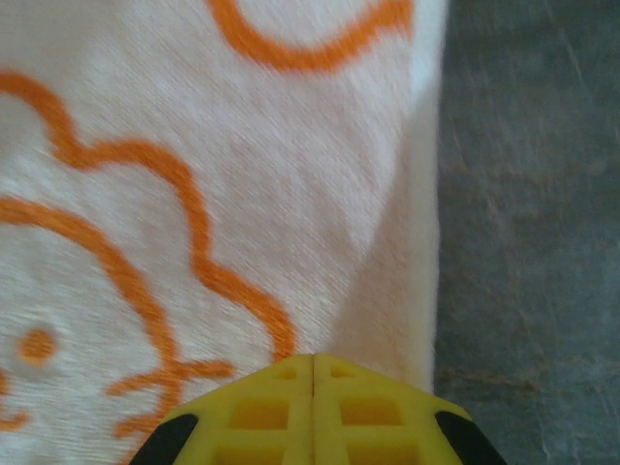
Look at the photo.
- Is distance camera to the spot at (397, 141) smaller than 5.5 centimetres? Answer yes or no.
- no
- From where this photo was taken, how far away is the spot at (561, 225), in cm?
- About 9.4 centimetres from the camera.
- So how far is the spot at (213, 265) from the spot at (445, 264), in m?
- approx 0.062 metres
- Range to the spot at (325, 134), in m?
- 0.097 metres, roughly.
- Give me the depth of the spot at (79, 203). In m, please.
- It's roughly 0.106 metres from the lens.
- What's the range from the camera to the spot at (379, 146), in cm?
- 9.6 centimetres, roughly.
